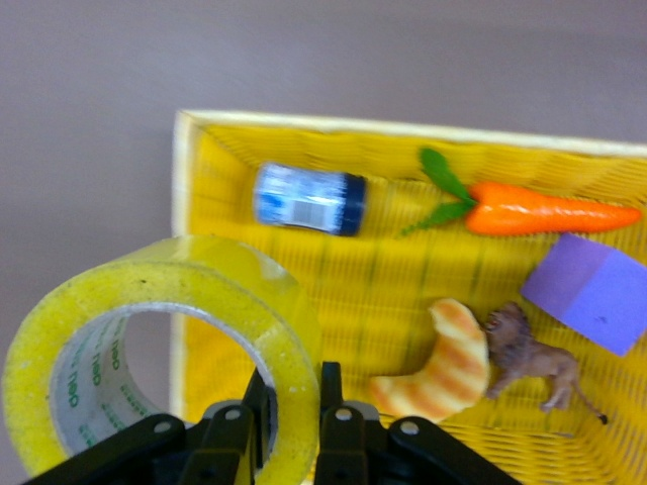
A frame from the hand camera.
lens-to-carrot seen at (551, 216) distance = 29.9 cm
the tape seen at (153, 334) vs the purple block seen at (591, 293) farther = the tape
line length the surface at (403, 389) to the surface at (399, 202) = 16.2 cm
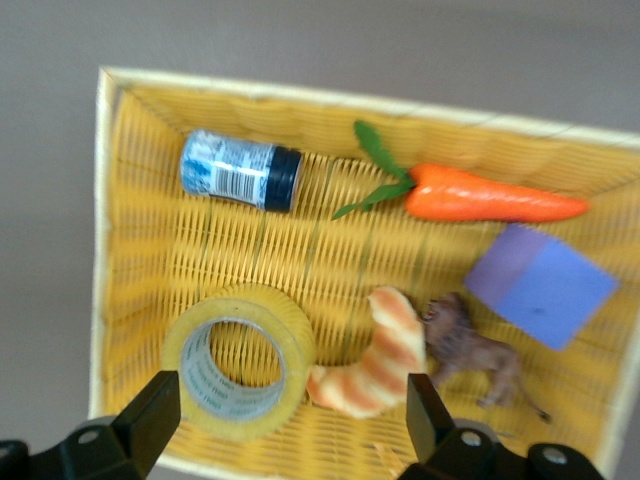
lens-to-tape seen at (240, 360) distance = 34.3 cm
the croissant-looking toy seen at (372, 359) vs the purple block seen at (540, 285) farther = the croissant-looking toy
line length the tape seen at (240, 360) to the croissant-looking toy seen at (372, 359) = 11.8 cm
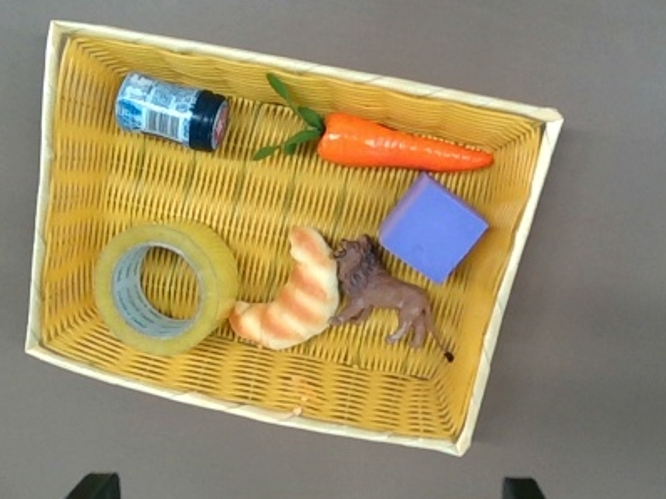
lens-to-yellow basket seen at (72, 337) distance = 58.6 cm
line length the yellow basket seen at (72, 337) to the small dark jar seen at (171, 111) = 22.7 cm
